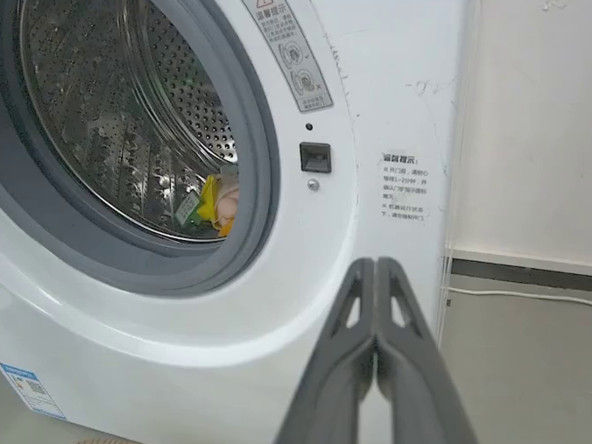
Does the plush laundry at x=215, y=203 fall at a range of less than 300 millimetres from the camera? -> No
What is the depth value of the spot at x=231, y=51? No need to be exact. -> 299 millimetres
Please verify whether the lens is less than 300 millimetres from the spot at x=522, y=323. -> No
